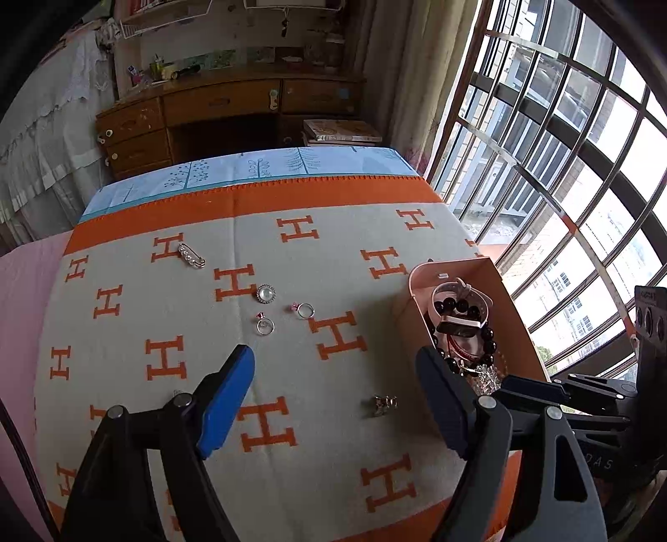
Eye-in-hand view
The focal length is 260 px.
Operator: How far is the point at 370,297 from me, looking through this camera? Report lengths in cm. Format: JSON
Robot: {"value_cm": 27.5}
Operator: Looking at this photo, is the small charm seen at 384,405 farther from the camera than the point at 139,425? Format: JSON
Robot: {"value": true}
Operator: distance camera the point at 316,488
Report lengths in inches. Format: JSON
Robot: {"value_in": 6.3}
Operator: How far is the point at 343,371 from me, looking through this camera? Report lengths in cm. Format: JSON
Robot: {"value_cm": 22.5}
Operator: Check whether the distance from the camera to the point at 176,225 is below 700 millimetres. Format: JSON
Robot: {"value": true}
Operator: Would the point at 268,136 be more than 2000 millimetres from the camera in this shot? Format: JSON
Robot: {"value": false}
